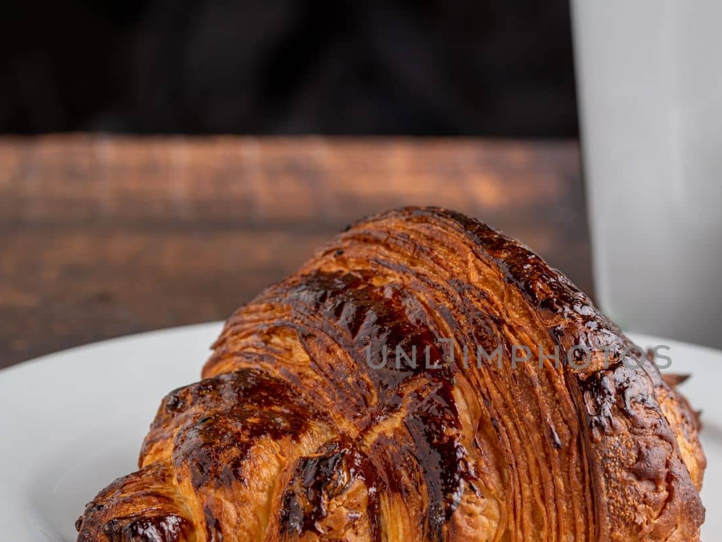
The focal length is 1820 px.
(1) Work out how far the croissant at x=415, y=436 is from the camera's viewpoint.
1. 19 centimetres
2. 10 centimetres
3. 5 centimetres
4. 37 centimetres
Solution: 4. 37 centimetres
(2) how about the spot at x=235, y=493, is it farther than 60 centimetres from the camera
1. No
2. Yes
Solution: 1. No
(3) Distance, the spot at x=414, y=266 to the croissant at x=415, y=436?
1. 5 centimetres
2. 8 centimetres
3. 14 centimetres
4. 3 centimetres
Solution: 1. 5 centimetres
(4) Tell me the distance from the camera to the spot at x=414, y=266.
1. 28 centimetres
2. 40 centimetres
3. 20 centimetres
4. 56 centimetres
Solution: 2. 40 centimetres
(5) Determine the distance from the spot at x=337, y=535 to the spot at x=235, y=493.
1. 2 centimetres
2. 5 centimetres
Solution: 1. 2 centimetres
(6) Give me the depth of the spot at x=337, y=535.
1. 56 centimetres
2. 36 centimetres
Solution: 2. 36 centimetres
